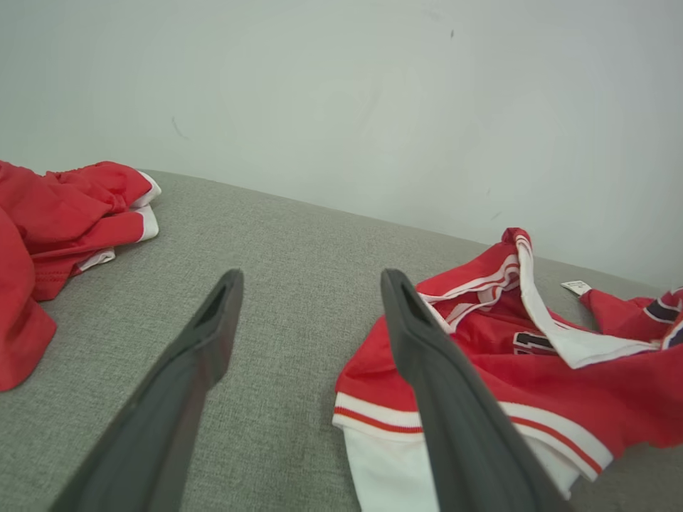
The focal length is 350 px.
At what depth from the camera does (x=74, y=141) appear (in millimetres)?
536

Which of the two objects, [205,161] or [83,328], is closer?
[83,328]

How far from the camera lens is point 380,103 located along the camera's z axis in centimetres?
52.0

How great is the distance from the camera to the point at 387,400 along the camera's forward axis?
0.590ft

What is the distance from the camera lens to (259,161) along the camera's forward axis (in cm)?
55.9

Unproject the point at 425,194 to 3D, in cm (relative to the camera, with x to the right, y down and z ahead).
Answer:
(13.8, -10.2, 59.1)

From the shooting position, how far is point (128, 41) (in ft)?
1.541

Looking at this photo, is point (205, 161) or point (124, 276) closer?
point (124, 276)

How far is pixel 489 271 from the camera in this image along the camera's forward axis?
0.273 meters

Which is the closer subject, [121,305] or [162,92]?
[121,305]

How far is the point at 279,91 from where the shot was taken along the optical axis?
50.8 centimetres

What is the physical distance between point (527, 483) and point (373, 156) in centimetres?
54.0

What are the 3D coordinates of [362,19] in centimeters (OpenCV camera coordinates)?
(2.9, -32.4, 46.7)

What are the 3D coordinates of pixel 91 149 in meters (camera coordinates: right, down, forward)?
(-0.426, -0.182, 0.544)

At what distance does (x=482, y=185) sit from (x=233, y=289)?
567mm

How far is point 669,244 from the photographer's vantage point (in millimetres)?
633

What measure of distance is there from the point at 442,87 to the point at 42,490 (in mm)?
578

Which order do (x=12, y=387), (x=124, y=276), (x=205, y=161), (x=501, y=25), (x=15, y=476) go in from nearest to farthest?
(x=15, y=476), (x=12, y=387), (x=124, y=276), (x=501, y=25), (x=205, y=161)

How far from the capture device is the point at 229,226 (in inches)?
12.41

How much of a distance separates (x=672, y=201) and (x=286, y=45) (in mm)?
662

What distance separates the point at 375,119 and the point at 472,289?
0.352 m

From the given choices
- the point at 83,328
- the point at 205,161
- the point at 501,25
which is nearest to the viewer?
the point at 83,328
